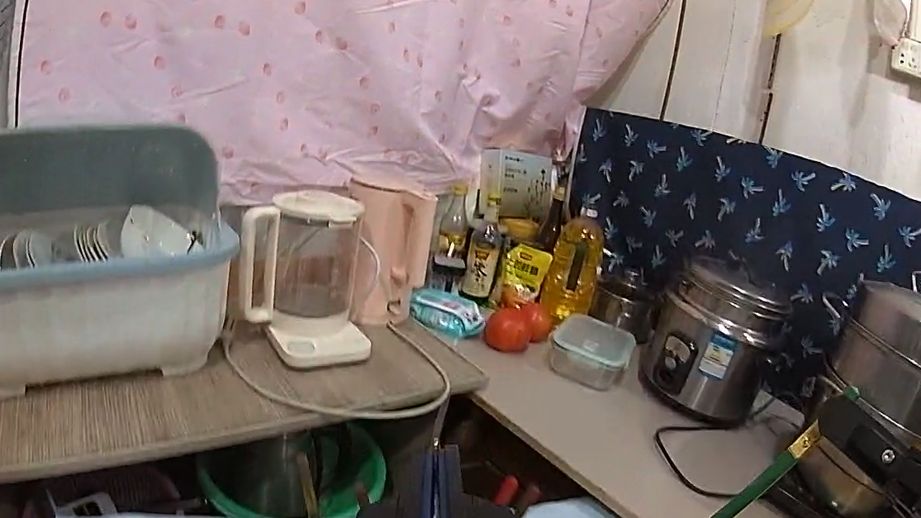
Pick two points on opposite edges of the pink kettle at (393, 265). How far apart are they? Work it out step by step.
Actual size ≈ 24.5 cm
Edges: (393, 182), (393, 322)
Size in pixels = 322 - 182 = 140 px
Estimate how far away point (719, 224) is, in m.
1.003
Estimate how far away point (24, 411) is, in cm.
46.3
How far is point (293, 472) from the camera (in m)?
0.809
